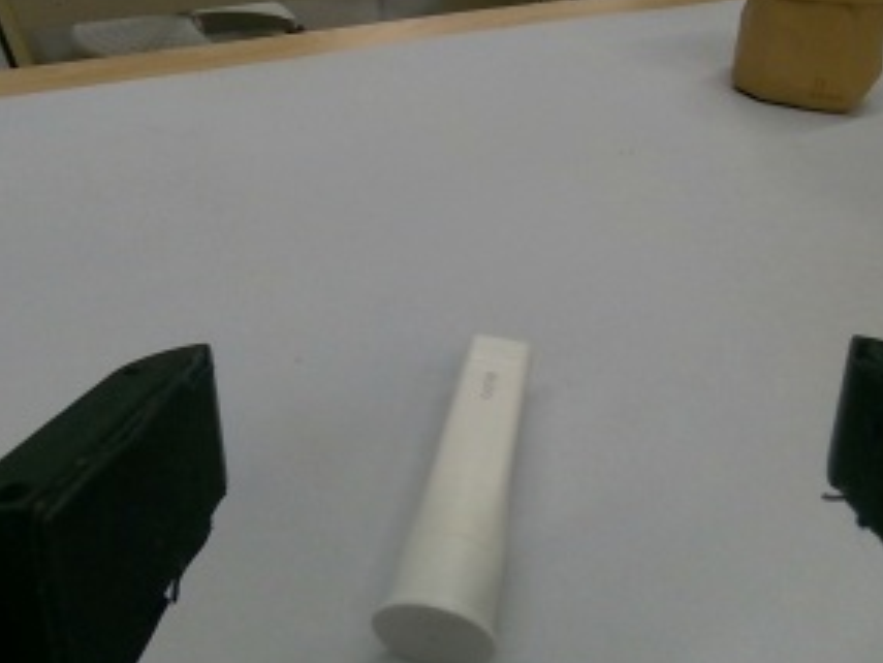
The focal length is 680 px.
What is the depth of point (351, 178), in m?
0.306
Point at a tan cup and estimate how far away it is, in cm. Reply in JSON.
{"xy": [819, 10], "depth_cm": 34.7}
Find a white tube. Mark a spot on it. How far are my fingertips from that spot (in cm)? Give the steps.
Where the fingertips would meet: pixel (513, 373), depth ≈ 11.4 cm
White tube: pixel (435, 621), depth ≈ 13.8 cm
Forward = object depth - fingertip depth = 13.8 - 11.4 = 2.4 cm
Right of the fingertips ≈ -1.4 cm
Down from the fingertips ≈ 5.3 cm
Total distance = sqrt(forward^2 + right^2 + down^2) = sqrt(2.4^2 + (-1.4)^2 + 5.3^2) = 6.0 cm
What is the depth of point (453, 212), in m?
0.289
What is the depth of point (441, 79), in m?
0.392
